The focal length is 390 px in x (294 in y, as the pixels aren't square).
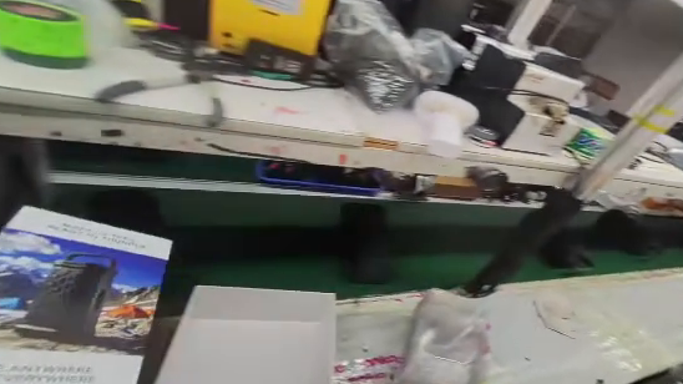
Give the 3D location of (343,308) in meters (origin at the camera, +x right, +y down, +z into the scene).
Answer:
(0.006, 0.289, 0.742)

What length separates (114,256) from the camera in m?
0.427

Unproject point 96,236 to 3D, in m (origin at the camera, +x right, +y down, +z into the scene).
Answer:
(-0.226, 0.059, 0.445)

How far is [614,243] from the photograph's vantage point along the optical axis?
1.253 metres

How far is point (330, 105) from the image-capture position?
0.529 m

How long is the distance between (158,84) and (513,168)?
16.95 inches

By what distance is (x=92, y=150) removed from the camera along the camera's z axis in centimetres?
114.0

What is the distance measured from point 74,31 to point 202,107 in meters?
0.127

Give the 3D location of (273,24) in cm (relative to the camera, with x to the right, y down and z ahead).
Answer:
(-7.7, -27.5, 54.1)

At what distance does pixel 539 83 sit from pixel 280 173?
743 millimetres

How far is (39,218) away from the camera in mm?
440

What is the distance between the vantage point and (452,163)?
529 mm

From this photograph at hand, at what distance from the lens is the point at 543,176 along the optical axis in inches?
21.85

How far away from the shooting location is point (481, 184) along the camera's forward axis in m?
0.563

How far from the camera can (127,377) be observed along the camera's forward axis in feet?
1.081
